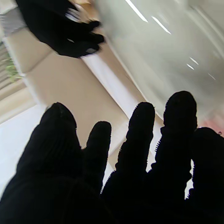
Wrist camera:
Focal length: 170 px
1. How much distance separates the camera from point 24,138?
Options: 21 inches | 13 inches | 8 inches
21 inches
2. Point 36,11 and point 137,99: how much farther off is the second one?
Options: 21 inches | 12 inches
12 inches
3. Compute the depth of point 65,41 in camera coordinates.
Options: 15 inches | 24 inches | 10 inches
10 inches
4. What distance separates point 2,73 from point 65,41?
Options: 35 inches | 20 inches
20 inches
5. Depth to point 19,130, please.
Options: 21 inches | 37 inches
21 inches
6. Let me know whether point 52,72 is farther from the camera than 10 inches.
Options: No | Yes
Yes
7. How far does point 2,73 lie from the point of view of this shot?
Options: 13 inches | 24 inches | 7 inches
24 inches
